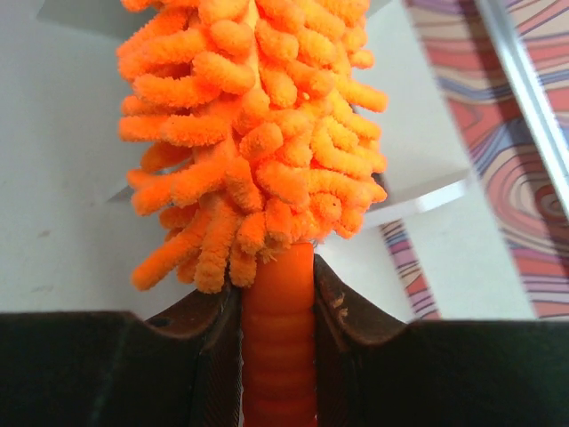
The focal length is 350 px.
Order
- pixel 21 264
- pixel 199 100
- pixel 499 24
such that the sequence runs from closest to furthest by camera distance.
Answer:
pixel 199 100 → pixel 21 264 → pixel 499 24

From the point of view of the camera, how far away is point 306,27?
10.0 centimetres

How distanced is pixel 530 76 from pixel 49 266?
67.7 centimetres

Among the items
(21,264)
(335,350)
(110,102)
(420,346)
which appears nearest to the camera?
(420,346)

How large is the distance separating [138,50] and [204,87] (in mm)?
21

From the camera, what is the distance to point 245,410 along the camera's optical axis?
0.109m

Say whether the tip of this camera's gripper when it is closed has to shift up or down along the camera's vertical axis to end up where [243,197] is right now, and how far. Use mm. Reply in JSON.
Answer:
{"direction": "up", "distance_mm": 23}

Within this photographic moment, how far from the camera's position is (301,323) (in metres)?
0.108

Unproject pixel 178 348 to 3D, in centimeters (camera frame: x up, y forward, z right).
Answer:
(-1.8, 4.8, -1.5)

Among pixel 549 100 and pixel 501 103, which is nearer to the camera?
pixel 549 100

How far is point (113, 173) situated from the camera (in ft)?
1.453

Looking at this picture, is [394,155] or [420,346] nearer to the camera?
[420,346]

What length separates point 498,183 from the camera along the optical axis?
60.3 centimetres

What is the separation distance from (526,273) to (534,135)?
24.0cm

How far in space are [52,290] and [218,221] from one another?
1.091ft

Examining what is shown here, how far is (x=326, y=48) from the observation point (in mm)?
96

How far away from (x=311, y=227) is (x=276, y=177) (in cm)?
2.2

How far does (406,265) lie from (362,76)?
1.496 ft

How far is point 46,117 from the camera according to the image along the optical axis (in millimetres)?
400

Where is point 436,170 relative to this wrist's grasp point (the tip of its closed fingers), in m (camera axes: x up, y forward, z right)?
(0.063, 0.195, 0.151)

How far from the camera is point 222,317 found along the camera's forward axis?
3.16 inches

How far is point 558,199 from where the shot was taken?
0.561 m

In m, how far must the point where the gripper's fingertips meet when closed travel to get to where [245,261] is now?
0.047

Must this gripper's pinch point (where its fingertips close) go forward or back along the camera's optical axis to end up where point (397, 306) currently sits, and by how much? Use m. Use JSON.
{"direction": "forward", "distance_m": 0.216}

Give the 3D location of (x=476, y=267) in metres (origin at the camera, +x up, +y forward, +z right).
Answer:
(-0.049, 0.344, 0.189)

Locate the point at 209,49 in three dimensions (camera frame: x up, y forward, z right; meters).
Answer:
(0.045, 0.094, -0.020)

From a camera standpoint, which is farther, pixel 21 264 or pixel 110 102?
pixel 110 102
